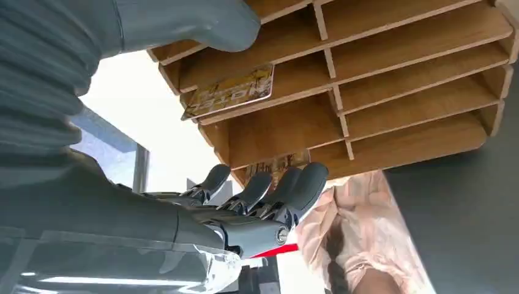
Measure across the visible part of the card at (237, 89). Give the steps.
Actual size ≈ 5.7 cm
Opposite edges: (185, 106), (273, 79)
Size in pixels = √((273 - 185)² + (106 - 79)²) = 92 px
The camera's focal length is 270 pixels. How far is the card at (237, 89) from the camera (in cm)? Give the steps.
Depth = focal length · actual size / size in pixels = 270 · 5.7 / 92 = 16.7 cm
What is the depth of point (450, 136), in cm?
20.4
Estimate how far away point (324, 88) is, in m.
0.178
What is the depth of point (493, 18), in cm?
15.8
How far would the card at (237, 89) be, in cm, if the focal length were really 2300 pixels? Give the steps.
Depth = focal length · actual size / size in pixels = 2300 · 5.7 / 92 = 142.5 cm
